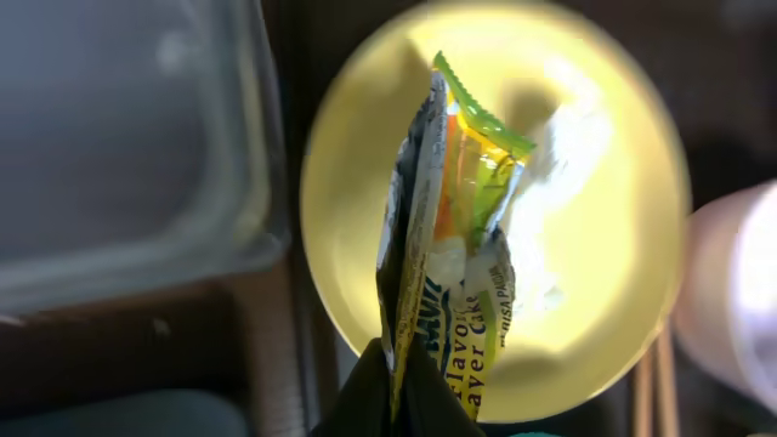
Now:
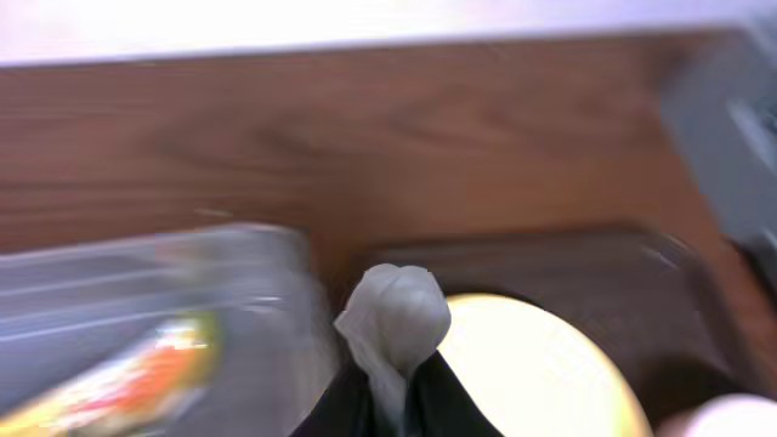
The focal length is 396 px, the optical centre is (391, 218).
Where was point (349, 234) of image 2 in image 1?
out of view
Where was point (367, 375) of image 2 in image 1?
on the gripper
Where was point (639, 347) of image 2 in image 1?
[675, 109]
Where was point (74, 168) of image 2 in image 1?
out of view
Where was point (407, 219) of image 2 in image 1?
out of view
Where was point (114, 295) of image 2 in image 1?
out of view
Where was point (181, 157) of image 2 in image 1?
out of view
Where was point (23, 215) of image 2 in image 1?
out of view
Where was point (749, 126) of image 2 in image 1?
out of view
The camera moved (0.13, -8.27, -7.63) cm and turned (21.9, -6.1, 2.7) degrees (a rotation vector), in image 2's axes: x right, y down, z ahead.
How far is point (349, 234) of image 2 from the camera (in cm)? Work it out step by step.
Same point in image 1: out of view, so can't triangulate
Depth ≈ 30.7 cm
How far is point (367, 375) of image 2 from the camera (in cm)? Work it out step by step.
Same point in image 1: it moves with the camera, so can't triangulate
Depth ≈ 7.3 cm
